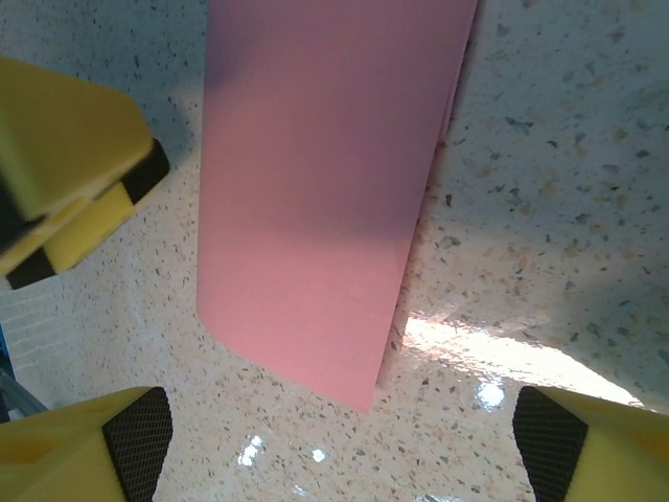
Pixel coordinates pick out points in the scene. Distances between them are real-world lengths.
Going straight from the spot at pixel (60, 41) to the spot at pixel (355, 254) covers 224 mm.
The distance between the lens and the sheet at (314, 188) is 143 mm.
The camera sees the spot at pixel (139, 136) at a depth of 105 mm.
As far as I can tell, the spot at pixel (60, 41) is 231 mm from the camera.
Along the camera's viewing axis, the spot at pixel (355, 254) is 139 mm out.
The real-world distance between the spot at pixel (642, 314) and the sheet at (314, 188) is approximately 100 mm.
